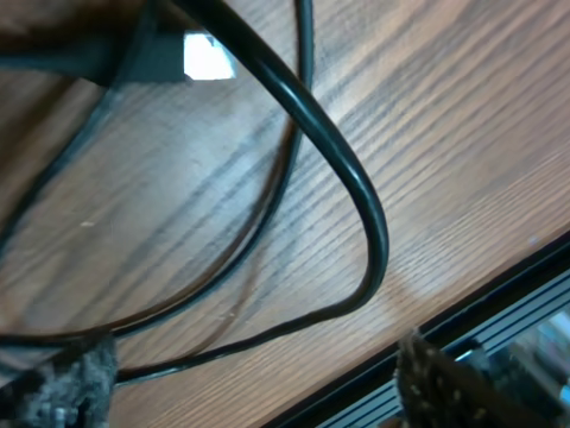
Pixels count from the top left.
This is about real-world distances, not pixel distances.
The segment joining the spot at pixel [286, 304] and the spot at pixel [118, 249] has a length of 9.0 centimeters.
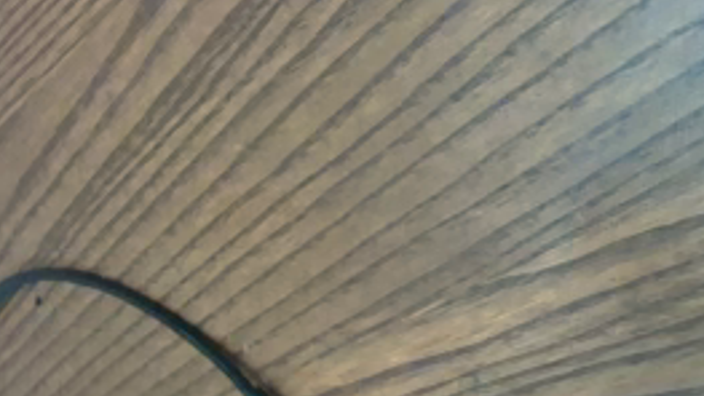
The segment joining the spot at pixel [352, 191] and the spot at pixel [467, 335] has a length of 4.9 centimeters.
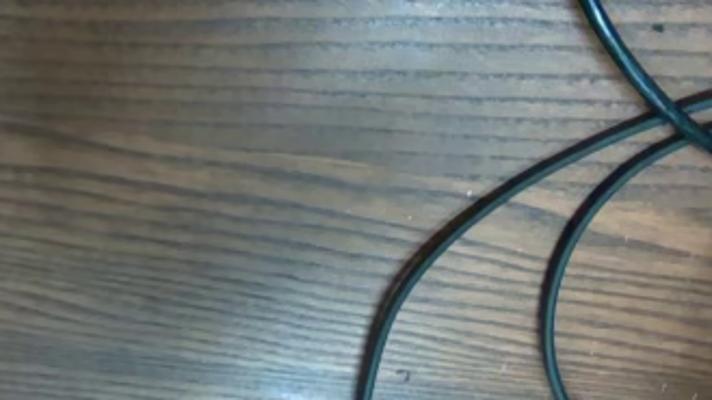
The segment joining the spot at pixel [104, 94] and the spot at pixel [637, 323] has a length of 18.6 centimeters.
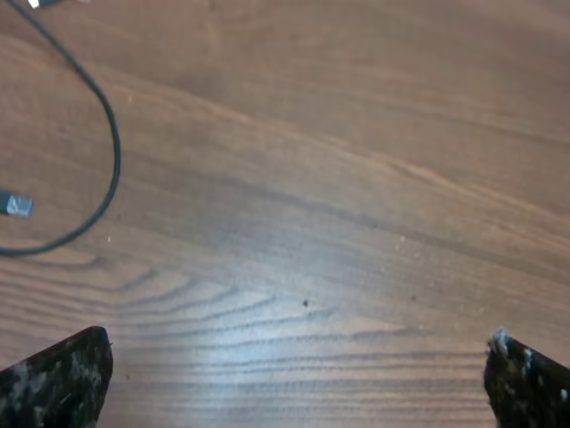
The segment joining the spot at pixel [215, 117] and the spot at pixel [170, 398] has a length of 23.1 centimeters.
